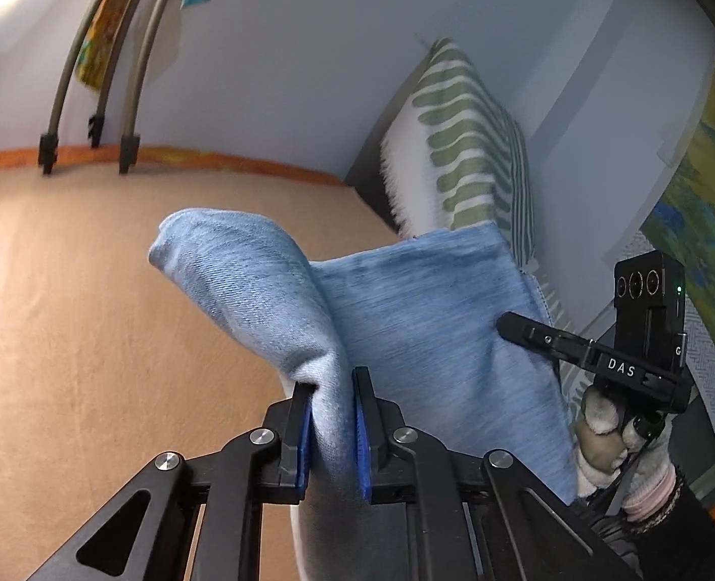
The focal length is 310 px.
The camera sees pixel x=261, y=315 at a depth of 100 mm.
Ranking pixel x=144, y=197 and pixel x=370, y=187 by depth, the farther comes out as pixel x=370, y=187.
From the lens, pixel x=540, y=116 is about 754 mm away.
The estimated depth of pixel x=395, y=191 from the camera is 549 mm.
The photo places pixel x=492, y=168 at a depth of 500 mm.
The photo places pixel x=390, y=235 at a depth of 504 mm.
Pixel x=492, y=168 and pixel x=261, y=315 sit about 544 mm from each other.
